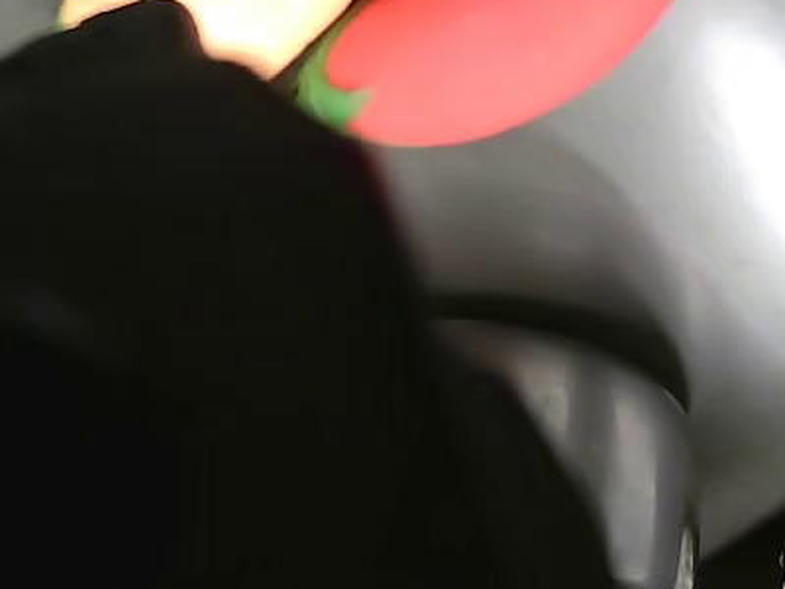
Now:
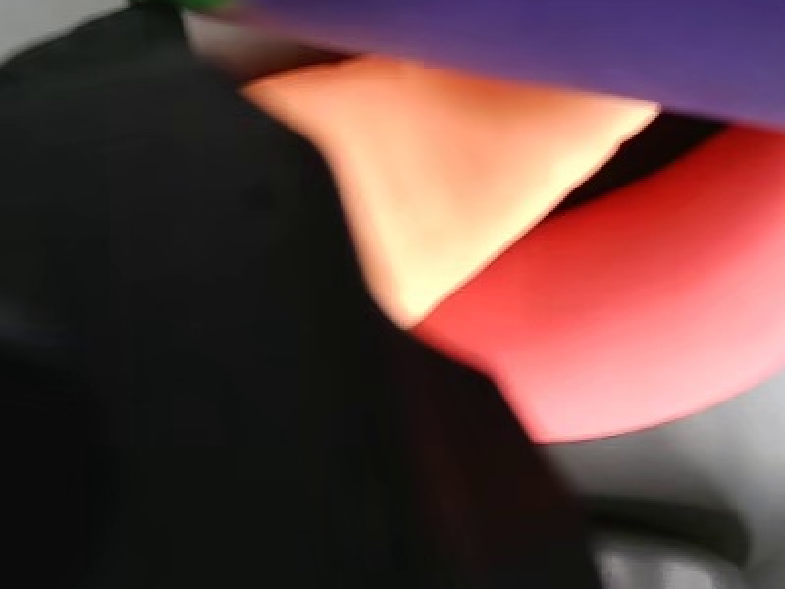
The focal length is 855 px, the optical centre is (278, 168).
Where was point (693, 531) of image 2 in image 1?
[624, 347]
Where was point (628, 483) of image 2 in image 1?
[551, 272]
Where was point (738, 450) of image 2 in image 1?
[645, 239]
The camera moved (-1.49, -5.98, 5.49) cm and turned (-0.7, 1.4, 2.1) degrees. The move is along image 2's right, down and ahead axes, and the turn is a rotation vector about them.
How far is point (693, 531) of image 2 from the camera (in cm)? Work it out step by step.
In image 1: (624, 347)
Lens distortion: too large to triangulate
Depth ~ 21.8 cm
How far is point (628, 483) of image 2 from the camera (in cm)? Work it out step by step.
In image 1: (551, 272)
Lens distortion: too large to triangulate
Depth ~ 20.1 cm
